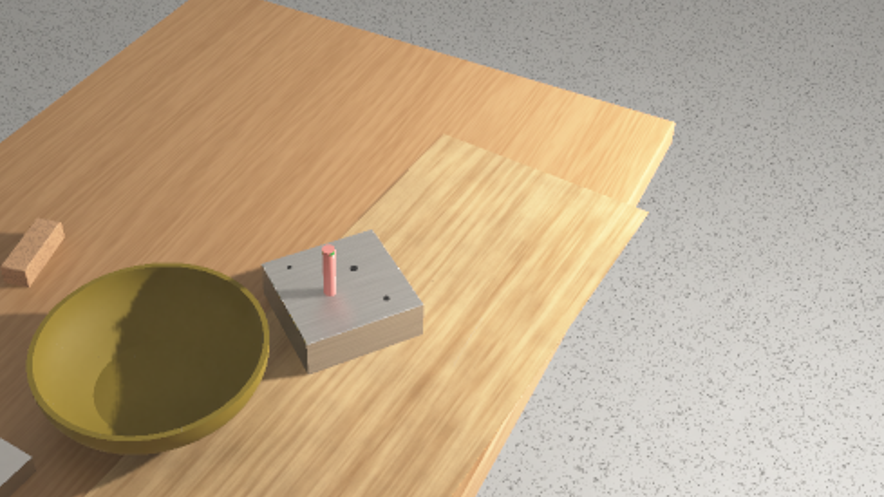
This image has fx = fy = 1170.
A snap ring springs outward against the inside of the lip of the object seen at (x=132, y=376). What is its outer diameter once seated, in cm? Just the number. 17
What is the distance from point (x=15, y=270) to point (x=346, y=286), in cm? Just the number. 28
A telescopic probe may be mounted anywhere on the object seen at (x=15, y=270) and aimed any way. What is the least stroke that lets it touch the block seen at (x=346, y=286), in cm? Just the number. 19
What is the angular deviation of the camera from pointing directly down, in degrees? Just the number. 47
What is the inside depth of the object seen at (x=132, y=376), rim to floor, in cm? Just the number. 5
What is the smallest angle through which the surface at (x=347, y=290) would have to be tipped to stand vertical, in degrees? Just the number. 90
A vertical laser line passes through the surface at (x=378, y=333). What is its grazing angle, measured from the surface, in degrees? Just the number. 0
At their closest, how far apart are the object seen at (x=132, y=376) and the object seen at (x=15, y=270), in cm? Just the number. 8
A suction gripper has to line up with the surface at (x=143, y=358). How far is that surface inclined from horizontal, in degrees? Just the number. 0
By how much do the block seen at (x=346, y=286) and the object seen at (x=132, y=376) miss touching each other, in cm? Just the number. 2
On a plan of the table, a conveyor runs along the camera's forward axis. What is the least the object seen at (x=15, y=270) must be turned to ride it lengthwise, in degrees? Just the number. 11
